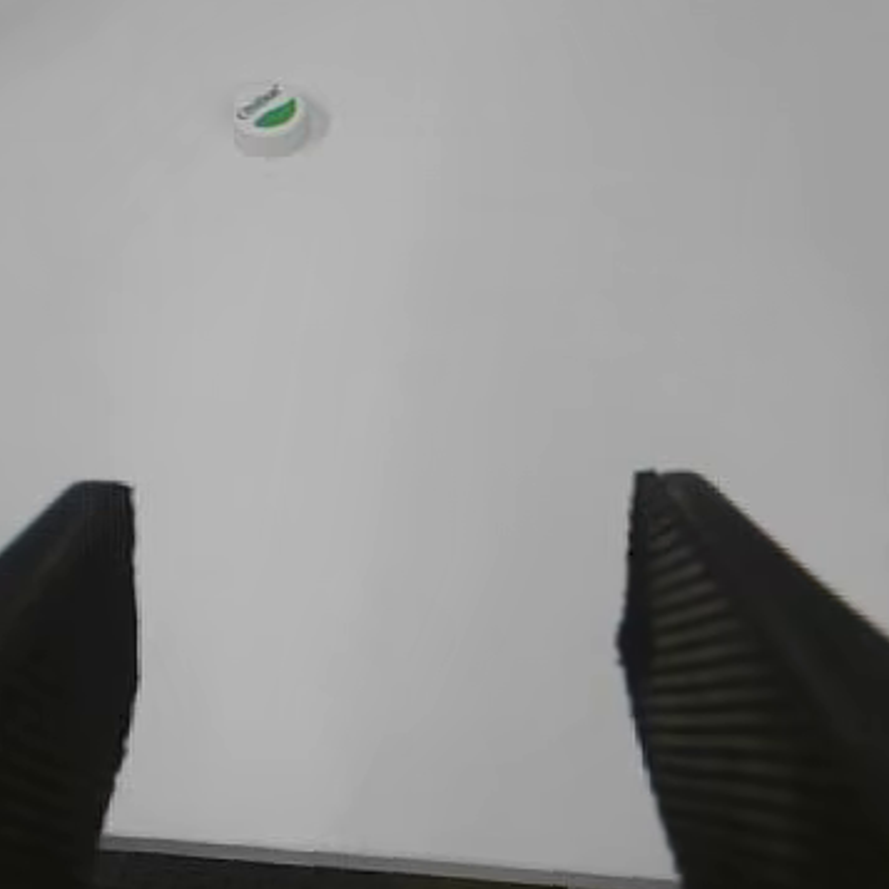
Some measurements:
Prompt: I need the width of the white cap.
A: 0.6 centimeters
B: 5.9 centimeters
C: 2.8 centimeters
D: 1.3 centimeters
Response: C

